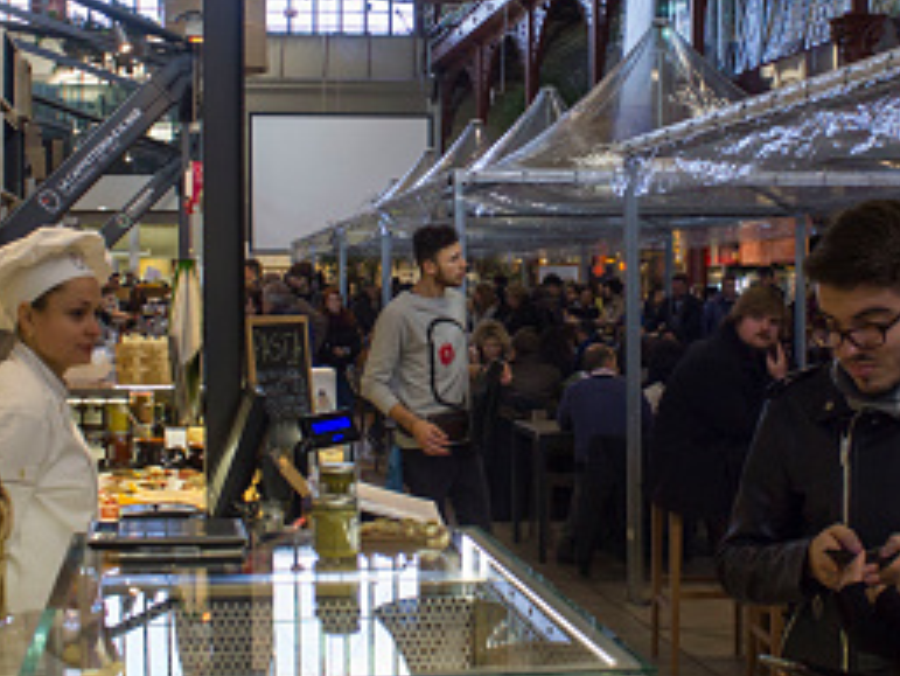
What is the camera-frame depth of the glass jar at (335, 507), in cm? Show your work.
Edge pixels: (331, 463), (338, 563)
Real size parallel to the image plane ≈ 14.3 cm
Apparent size = √((338 - 331)² + (563 - 463)²) = 100 px
Focal length ≈ 1730 px
Distance = focal length · real size / apparent size = 1730 · 14.3 / 100 = 247.4 cm
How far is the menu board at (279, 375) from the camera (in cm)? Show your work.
Edge pixels: (276, 315), (284, 422)
Real size parallel to the image plane ≈ 21.9 cm
Apparent size = √((284 - 276)² + (422 - 315)²) = 107 px
Distance = focal length · real size / apparent size = 1730 · 21.9 / 107 = 354.1 cm
